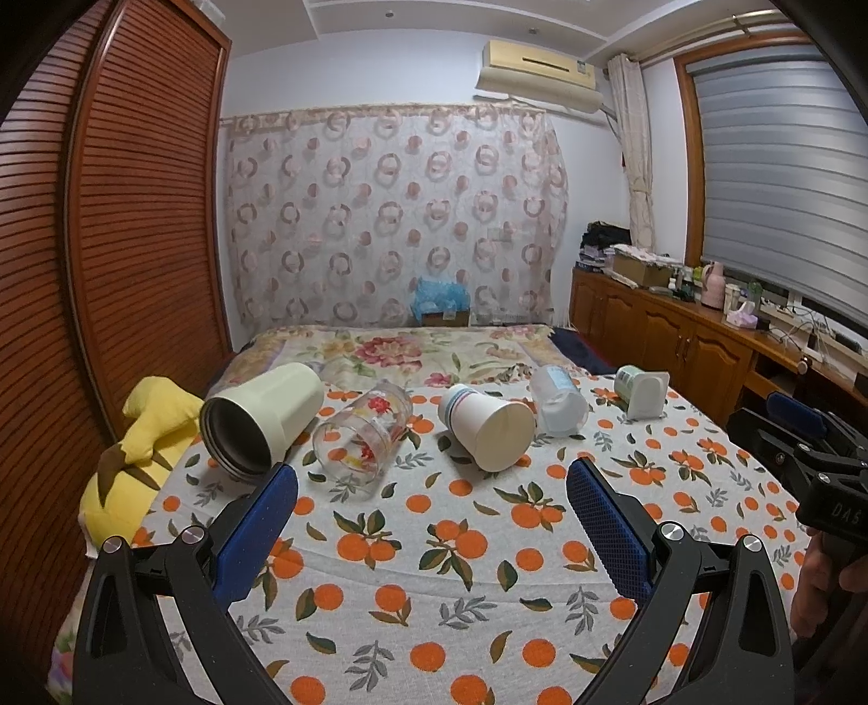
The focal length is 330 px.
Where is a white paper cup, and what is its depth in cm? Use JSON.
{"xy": [486, 426], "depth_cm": 27.9}
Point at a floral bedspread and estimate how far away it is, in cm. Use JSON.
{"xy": [407, 350], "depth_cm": 132.2}
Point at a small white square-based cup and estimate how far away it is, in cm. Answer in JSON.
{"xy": [643, 391], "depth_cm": 36.7}
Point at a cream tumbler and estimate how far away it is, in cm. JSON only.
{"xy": [261, 421], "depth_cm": 24.9}
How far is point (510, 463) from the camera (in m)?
0.306
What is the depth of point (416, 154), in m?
1.817
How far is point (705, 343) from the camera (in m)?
1.113
